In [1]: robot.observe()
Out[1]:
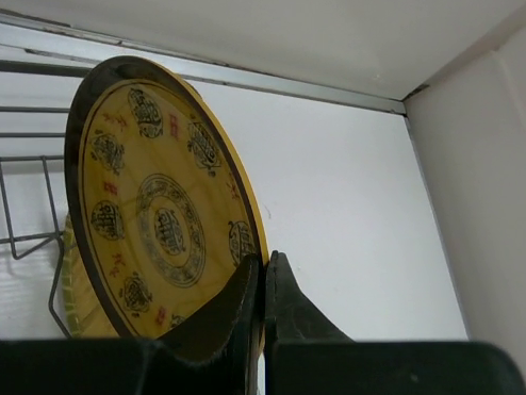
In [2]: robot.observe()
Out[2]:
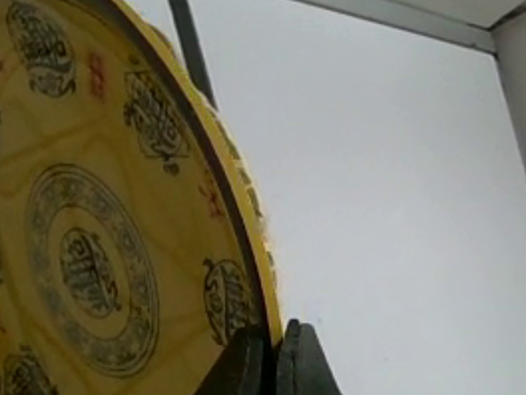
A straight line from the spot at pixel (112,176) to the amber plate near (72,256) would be 2.8 cm long.
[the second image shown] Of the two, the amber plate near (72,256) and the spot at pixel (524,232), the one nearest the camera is the amber plate near (72,256).
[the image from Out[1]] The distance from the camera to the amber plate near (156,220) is 19.4 cm.
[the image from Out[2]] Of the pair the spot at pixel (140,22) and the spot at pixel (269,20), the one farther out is the spot at pixel (269,20).
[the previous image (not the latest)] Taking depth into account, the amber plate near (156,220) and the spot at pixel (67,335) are 17.9 cm apart.
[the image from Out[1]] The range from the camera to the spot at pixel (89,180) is 21.6 cm.
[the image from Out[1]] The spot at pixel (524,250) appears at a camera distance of 55.4 cm.
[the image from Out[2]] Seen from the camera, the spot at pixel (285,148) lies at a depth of 48.4 cm.
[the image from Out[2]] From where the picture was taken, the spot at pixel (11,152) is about 19.9 cm away.
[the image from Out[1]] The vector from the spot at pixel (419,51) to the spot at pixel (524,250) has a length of 31.0 cm.
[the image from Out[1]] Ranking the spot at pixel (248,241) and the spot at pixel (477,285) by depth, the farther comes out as the spot at pixel (477,285).
